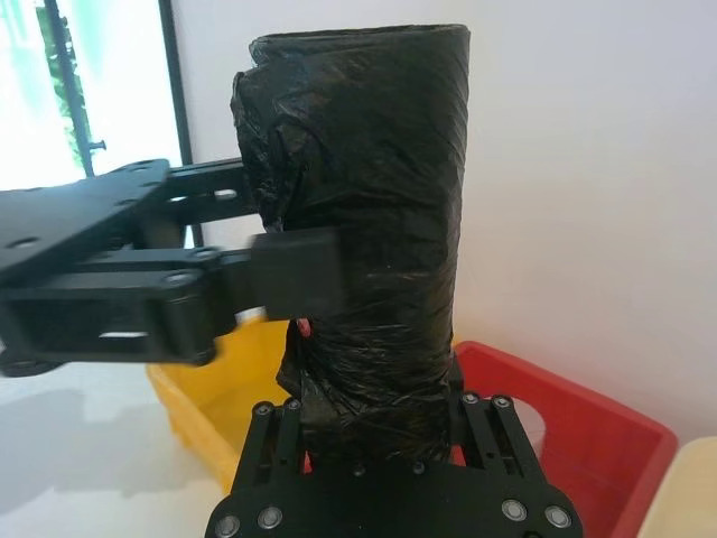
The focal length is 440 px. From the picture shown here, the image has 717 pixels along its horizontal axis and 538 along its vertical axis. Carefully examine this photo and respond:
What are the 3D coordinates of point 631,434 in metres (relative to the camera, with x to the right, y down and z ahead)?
(0.204, 0.124, 0.327)

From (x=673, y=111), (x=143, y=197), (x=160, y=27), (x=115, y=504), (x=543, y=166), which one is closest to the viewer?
(x=143, y=197)

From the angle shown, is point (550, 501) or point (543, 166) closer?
point (550, 501)

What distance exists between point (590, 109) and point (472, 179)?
124 mm

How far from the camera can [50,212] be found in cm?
11.3

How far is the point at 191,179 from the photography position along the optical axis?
14.1 cm

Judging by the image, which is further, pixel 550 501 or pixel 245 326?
pixel 245 326

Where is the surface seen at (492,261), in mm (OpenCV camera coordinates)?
(137, -7, 453)

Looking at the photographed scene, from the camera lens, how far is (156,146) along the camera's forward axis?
1.105 metres

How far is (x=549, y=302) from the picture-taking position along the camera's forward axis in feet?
1.386

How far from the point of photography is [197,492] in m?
0.351

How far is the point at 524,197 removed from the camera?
41.0cm

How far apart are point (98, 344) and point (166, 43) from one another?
86.5 centimetres

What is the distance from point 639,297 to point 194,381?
40.5 centimetres

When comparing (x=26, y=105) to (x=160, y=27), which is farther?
(x=26, y=105)

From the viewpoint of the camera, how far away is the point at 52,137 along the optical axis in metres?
2.064

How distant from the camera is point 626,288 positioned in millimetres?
369

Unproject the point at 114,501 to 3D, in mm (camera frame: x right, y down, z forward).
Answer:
(-192, 183, 344)

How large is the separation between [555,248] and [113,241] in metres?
0.379

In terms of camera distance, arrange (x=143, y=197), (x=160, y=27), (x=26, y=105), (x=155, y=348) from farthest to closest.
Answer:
(x=26, y=105), (x=160, y=27), (x=143, y=197), (x=155, y=348)

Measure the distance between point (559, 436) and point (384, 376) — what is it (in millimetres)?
314

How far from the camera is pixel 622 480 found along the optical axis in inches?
13.42

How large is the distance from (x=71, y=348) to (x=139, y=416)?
1.292 ft
